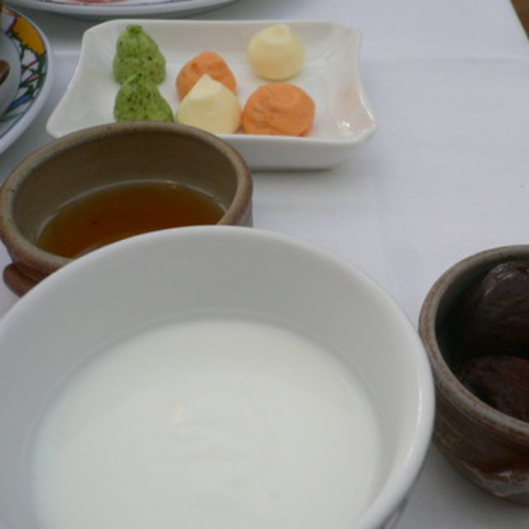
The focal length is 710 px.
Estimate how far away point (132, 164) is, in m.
0.260
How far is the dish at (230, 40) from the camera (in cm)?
40.2
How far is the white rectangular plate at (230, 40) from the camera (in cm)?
40.2
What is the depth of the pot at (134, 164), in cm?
28.7
